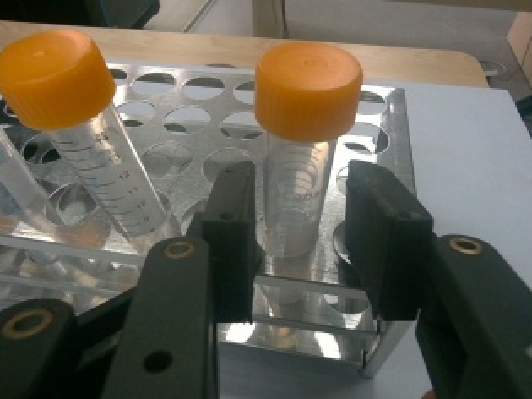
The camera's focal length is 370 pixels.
1. After a 180-degree roll of the camera about its lens axis, is the orange cap near (49, 75) pictured to the left or right of the orange-capped tube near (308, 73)?
right
2. Which side of the orange cap near (49, 75) needs a block so the orange-capped tube can't slide sideways into it, left or right, from the camera's view?
right
